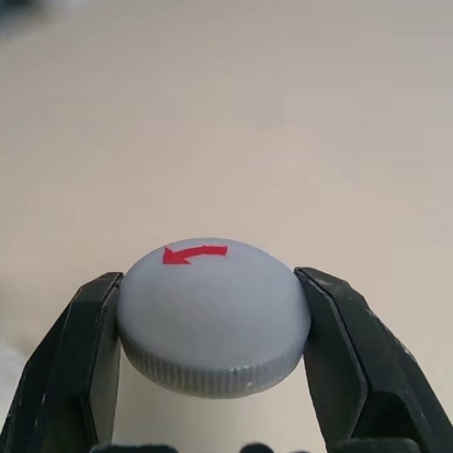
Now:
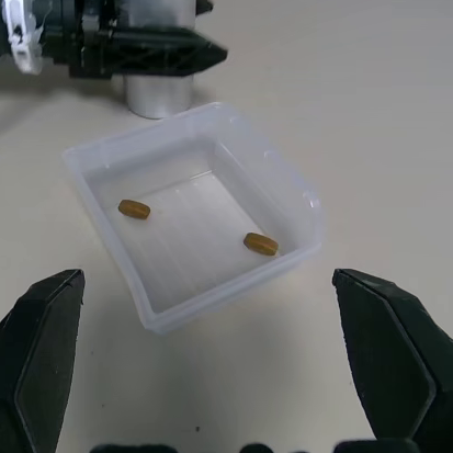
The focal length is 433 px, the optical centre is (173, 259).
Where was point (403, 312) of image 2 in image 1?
on the gripper
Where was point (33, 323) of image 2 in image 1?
on the gripper
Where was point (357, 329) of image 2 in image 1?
on the gripper
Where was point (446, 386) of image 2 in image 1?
on the gripper
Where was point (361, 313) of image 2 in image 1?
on the gripper
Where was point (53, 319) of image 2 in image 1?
on the gripper
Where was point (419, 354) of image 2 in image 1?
on the gripper
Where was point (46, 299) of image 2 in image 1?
on the gripper
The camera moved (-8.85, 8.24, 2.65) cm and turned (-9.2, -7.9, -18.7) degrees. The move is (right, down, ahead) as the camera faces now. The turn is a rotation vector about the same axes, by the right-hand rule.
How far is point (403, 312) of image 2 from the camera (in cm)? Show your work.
Same point in image 1: it moves with the camera, so can't triangulate
Depth by eye ≈ 9.4 cm
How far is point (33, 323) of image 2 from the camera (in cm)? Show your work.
Same point in image 1: it moves with the camera, so can't triangulate
Depth by eye ≈ 9.2 cm
